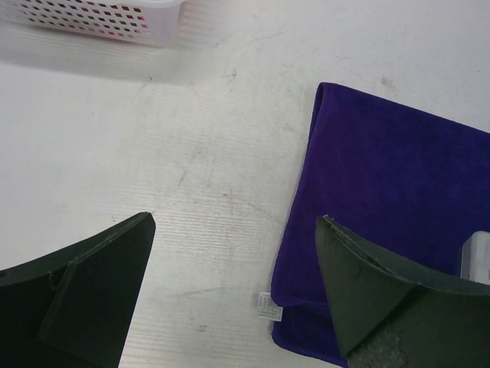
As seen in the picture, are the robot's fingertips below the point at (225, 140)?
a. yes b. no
a.
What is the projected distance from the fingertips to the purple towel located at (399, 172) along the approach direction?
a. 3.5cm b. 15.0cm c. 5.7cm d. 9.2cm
b.
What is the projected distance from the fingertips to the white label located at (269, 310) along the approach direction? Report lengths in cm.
1.1cm
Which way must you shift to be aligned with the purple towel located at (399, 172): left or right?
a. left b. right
b.
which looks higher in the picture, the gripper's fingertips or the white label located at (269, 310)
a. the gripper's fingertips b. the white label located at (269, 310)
a.
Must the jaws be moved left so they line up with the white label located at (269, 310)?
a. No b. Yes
a.
